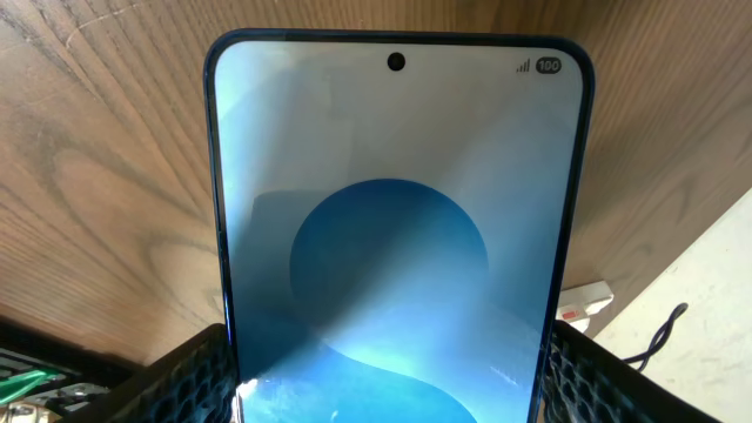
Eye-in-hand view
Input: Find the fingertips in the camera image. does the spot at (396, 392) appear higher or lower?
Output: Lower
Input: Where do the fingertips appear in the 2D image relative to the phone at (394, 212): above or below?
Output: Below
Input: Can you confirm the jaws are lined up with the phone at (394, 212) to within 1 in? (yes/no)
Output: No
